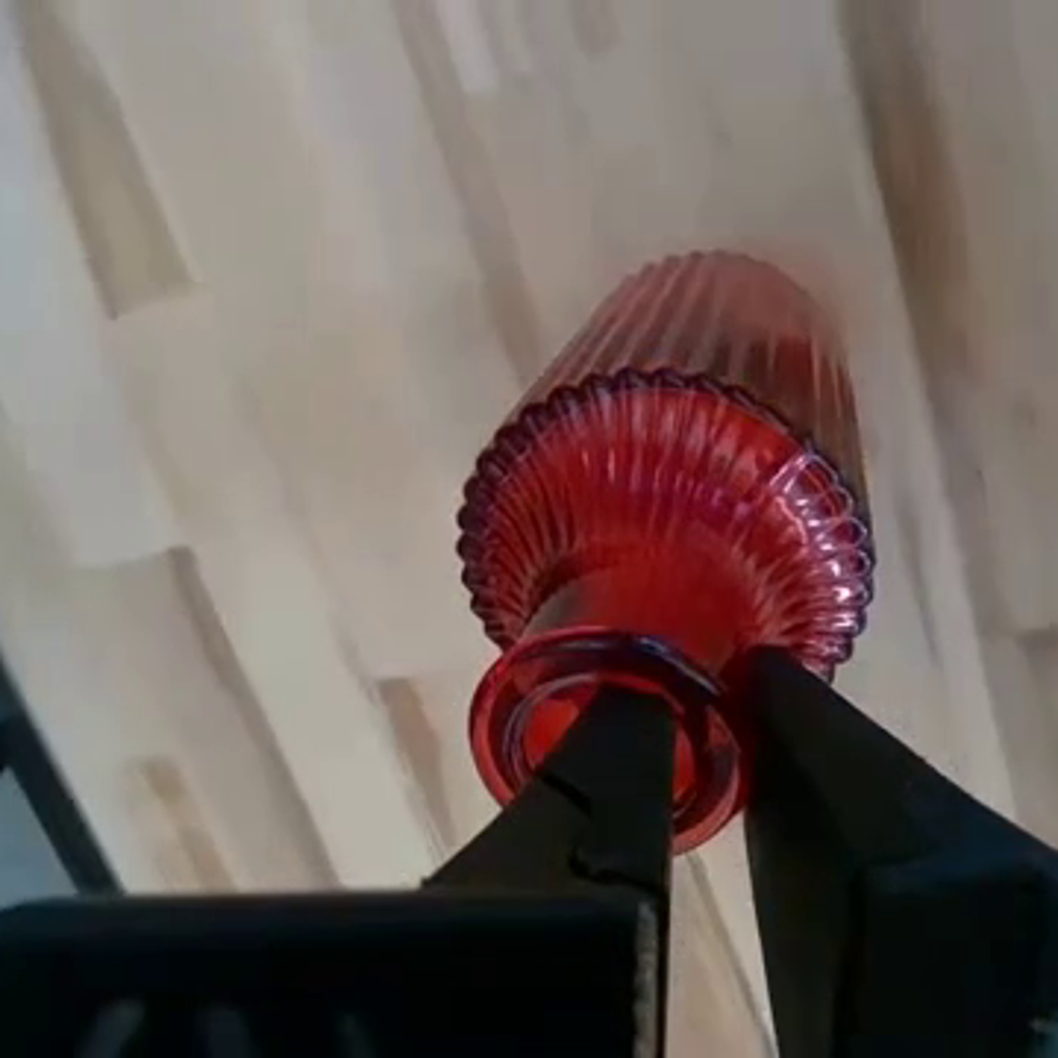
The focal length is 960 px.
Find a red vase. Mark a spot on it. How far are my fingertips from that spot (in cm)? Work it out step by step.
Where the fingertips would meet: at (699, 696), depth ≈ 10.9 cm
Red vase: at (665, 542), depth ≈ 12.1 cm
Ahead = object depth − fingertip depth = 12.1 − 10.9 = 1.2 cm
Right of the fingertips ≈ -0.3 cm
Down from the fingertips ≈ -1.7 cm
Total distance = √(ahead² + right² + down²) = √(1.2² + (-0.3)² + (-1.7)²) = 2.1 cm
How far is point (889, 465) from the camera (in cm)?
24.2
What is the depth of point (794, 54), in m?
0.215
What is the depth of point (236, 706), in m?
0.318
